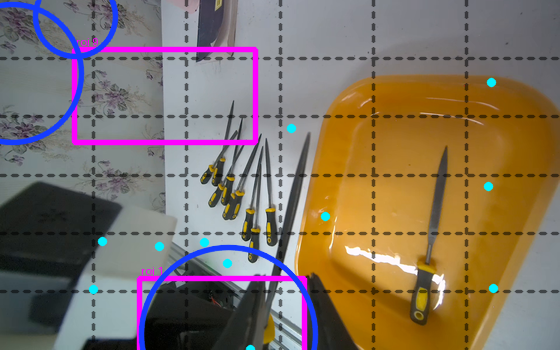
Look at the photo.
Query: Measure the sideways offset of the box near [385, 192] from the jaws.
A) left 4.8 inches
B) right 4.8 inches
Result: B
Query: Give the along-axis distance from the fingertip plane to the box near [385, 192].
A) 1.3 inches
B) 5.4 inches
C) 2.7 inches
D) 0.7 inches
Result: B
